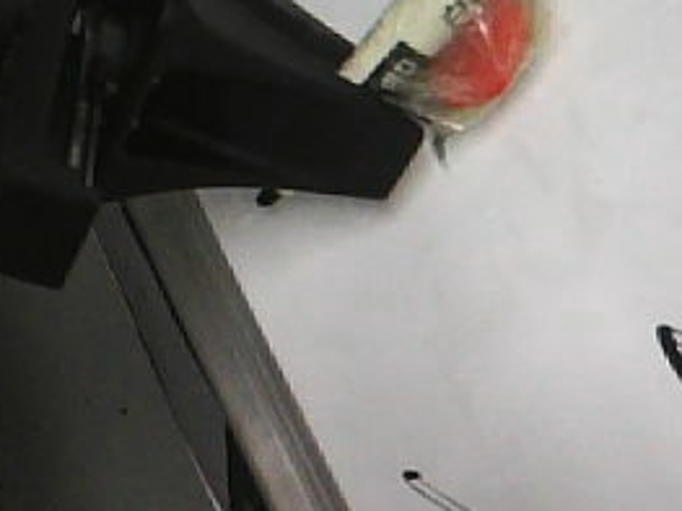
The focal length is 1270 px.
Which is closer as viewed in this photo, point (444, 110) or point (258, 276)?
point (444, 110)

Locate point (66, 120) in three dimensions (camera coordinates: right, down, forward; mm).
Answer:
(-50, -24, 233)

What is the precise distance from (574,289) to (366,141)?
5.9 cm

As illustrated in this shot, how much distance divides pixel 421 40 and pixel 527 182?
41 millimetres

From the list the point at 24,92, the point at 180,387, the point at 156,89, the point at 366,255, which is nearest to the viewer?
the point at 24,92

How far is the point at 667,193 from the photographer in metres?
0.269

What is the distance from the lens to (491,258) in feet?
0.966

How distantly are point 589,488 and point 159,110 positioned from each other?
124 mm

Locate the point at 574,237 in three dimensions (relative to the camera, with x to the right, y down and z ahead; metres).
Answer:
(0.052, -0.004, 0.281)

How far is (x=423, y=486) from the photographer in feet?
0.989

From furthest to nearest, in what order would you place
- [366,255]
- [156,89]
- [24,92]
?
[366,255] > [156,89] > [24,92]

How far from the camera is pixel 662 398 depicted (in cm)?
26.5

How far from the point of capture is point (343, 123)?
0.289m

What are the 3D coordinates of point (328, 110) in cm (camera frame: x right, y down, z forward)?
(-0.3, -3.3, 28.5)

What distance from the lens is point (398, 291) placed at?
310 millimetres

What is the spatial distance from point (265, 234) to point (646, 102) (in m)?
0.112

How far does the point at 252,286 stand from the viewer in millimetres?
340

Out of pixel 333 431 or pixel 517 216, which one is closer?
pixel 517 216

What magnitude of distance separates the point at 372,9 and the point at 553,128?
0.205ft

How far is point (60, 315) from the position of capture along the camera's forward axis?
1.325 m

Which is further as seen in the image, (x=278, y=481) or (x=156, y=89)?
(x=278, y=481)

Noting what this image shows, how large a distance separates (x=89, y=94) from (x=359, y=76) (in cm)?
6.6

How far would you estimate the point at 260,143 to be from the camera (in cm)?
28.7
